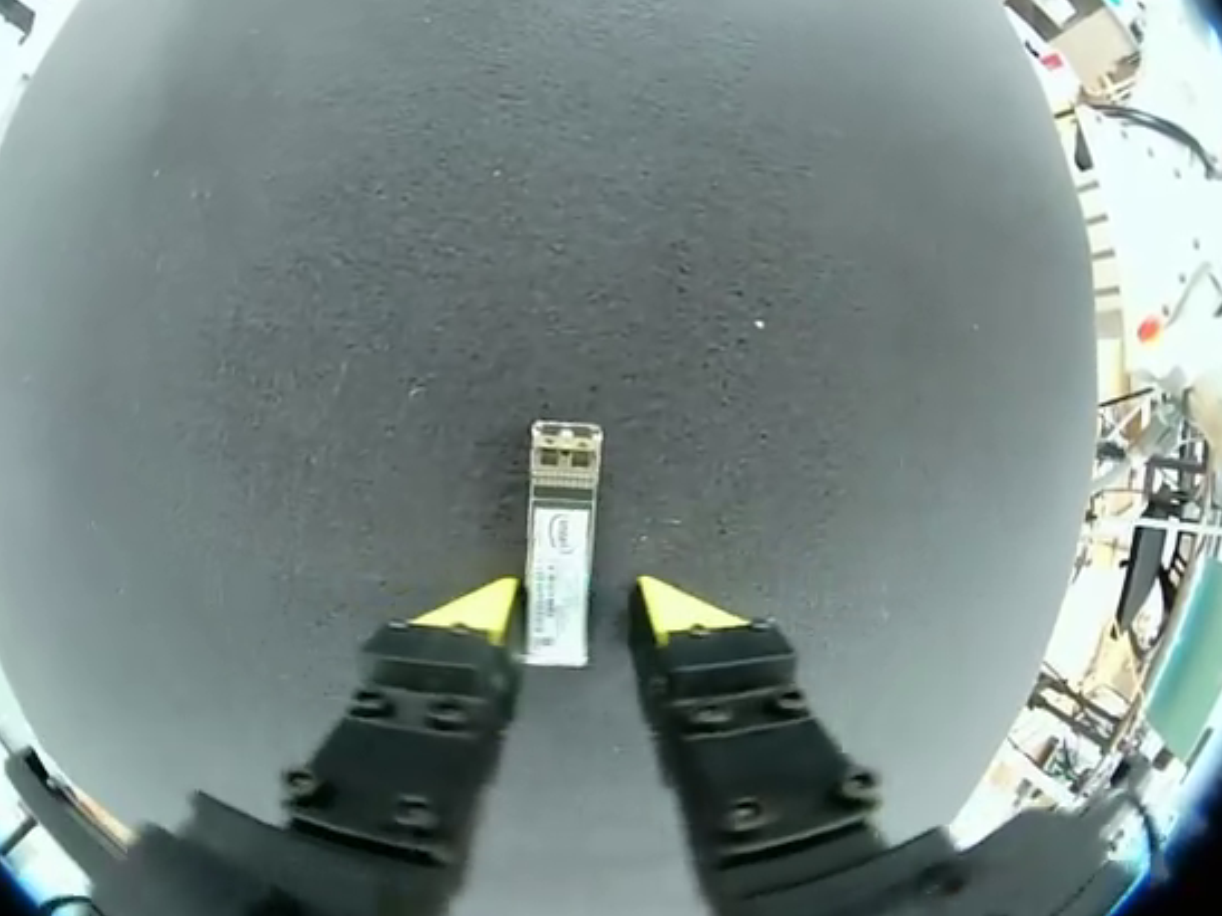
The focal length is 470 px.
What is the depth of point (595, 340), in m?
0.104
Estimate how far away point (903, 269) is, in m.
0.108
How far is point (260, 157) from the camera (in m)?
0.097
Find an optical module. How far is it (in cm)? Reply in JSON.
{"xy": [561, 517], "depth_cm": 9.6}
